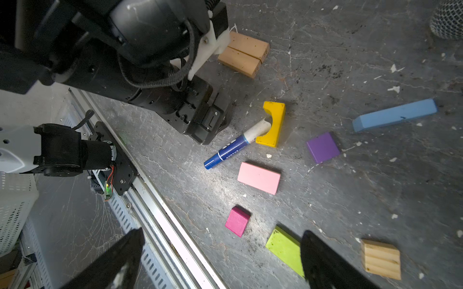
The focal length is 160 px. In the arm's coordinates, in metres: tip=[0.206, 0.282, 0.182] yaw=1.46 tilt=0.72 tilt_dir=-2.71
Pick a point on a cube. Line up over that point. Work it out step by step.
Cube: pixel (323, 148)
Spot straight below the gripper: (266, 193)
Error right in the picture ~ 0.079 m
Error up in the picture ~ 0.059 m
Picture right, in the arm's axes = (cos(yaw), sin(yaw)) = (cos(1.46), sin(1.46)) = (0.111, 0.994)
Picture up, in the arm's axes = (-sin(yaw), cos(yaw)) = (-0.994, 0.111)
Move = error right * picture right + error up * picture up = 0.079 * (0.111, 0.994) + 0.059 * (-0.994, 0.111) = (-0.050, 0.085) m
Target = tip + move = (0.206, 0.282) + (-0.050, 0.085) = (0.156, 0.367) m
Distance to move = sqrt((-0.050)**2 + 0.085**2) = 0.099 m
Lined up to begin with (within 0.02 m)? 0.099 >= 0.02, so no
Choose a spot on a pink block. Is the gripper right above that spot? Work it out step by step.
Pink block: pixel (262, 179)
Spot straight below the gripper: (266, 193)
Error right in the picture ~ -0.001 m
Error up in the picture ~ 0.021 m
Picture right, in the arm's axes = (cos(yaw), sin(yaw)) = (cos(1.46), sin(1.46)) = (0.111, 0.994)
Picture up, in the arm's axes = (-sin(yaw), cos(yaw)) = (-0.994, 0.111)
Move = error right * picture right + error up * picture up = -0.001 * (0.111, 0.994) + 0.021 * (-0.994, 0.111) = (-0.021, 0.001) m
Target = tip + move = (0.206, 0.282) + (-0.021, 0.001) = (0.185, 0.283) m
Distance to move = sqrt((-0.021)**2 + 0.001**2) = 0.021 m
Lined up (within 0.02 m)? 0.021 >= 0.02, so no
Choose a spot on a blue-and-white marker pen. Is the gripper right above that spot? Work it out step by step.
Blue-and-white marker pen: pixel (261, 128)
Spot straight below the gripper: (266, 193)
Error right in the picture ~ 0.000 m
Error up in the picture ~ 0.093 m
Picture right, in the arm's axes = (cos(yaw), sin(yaw)) = (cos(1.46), sin(1.46)) = (0.111, 0.994)
Picture up, in the arm's axes = (-sin(yaw), cos(yaw)) = (-0.994, 0.111)
Move = error right * picture right + error up * picture up = 0.000 * (0.111, 0.994) + 0.093 * (-0.994, 0.111) = (-0.092, 0.010) m
Target = tip + move = (0.206, 0.282) + (-0.092, 0.010) = (0.114, 0.292) m
Distance to move = sqrt((-0.092)**2 + 0.010**2) = 0.093 m
Lined up (within 0.02 m)? 0.093 >= 0.02, so no
